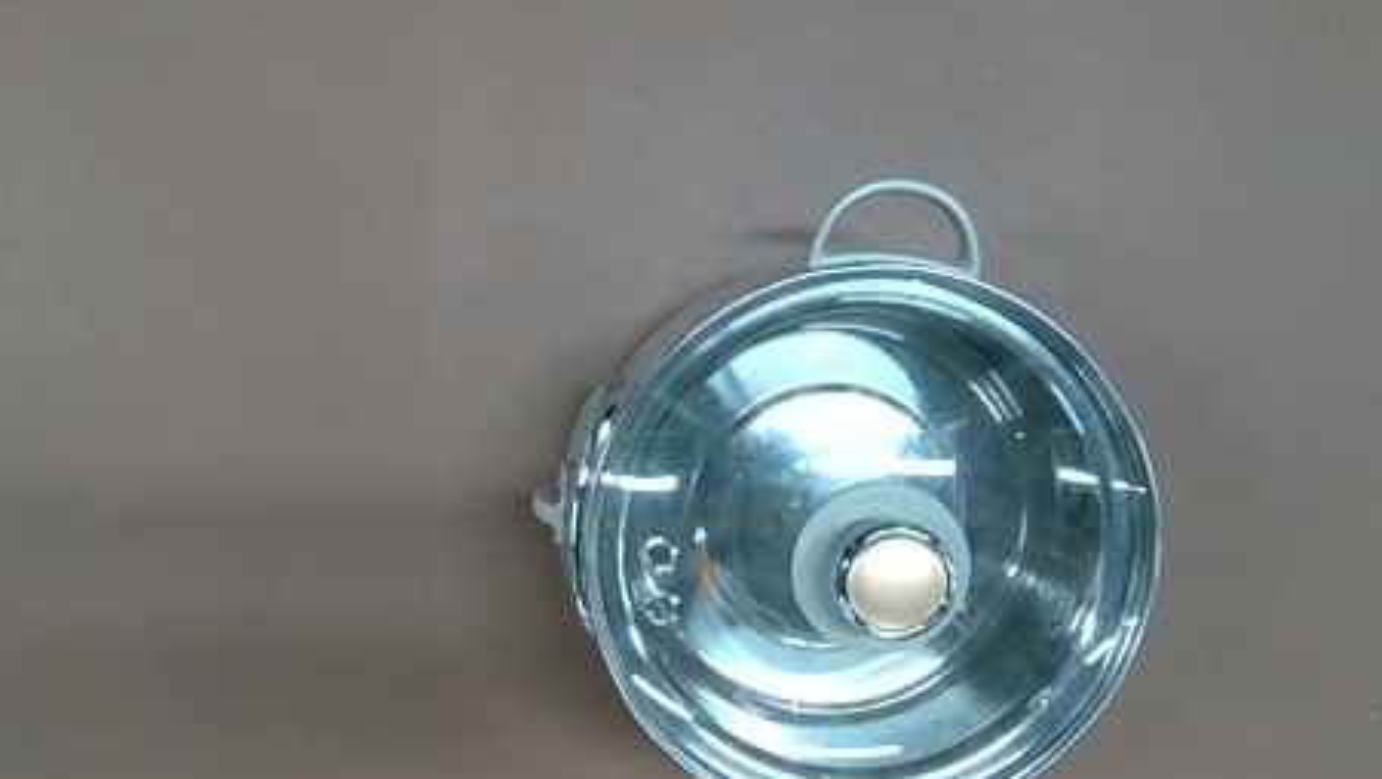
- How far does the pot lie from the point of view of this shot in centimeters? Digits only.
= 46.1
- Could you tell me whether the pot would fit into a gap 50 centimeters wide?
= yes
